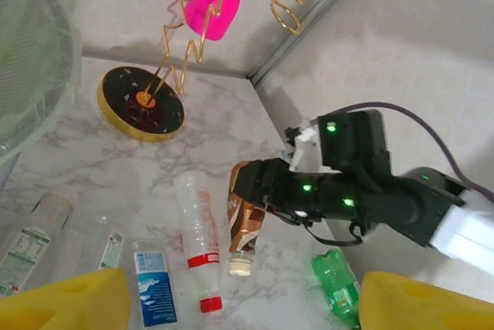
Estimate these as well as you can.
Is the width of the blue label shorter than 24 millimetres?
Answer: nope
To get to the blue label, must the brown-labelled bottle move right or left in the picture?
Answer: left
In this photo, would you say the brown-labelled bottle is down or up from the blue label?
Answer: up
